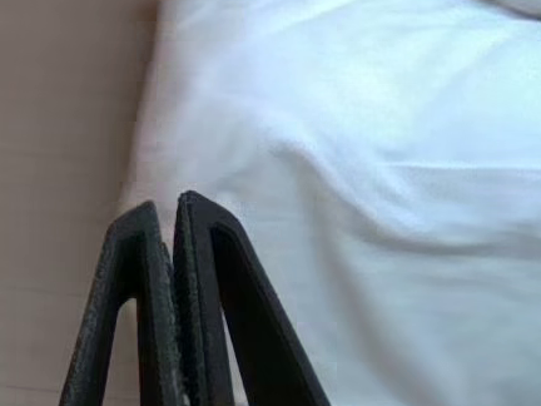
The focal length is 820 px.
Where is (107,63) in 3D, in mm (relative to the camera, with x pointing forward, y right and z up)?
(1810, -367, 312)

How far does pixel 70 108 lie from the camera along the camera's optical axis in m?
1.614

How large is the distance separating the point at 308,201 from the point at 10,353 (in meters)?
0.636

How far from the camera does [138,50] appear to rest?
189.4cm

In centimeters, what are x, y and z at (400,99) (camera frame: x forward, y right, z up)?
(56.3, 8.0, 6.6)

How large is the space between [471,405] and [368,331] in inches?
3.64

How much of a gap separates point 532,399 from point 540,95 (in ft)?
0.673

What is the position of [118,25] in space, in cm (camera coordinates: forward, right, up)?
(199.8, -37.6, 43.4)

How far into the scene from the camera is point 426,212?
0.544m

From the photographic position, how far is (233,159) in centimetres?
53.0

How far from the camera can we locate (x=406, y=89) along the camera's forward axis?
0.571 meters

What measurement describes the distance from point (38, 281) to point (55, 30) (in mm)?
950

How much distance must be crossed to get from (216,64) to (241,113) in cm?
5.6

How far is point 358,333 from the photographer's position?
0.580m

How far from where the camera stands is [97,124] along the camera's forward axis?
5.162ft

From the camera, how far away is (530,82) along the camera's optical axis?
0.591m

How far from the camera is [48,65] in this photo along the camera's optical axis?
176.1cm

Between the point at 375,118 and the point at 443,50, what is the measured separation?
0.090 metres
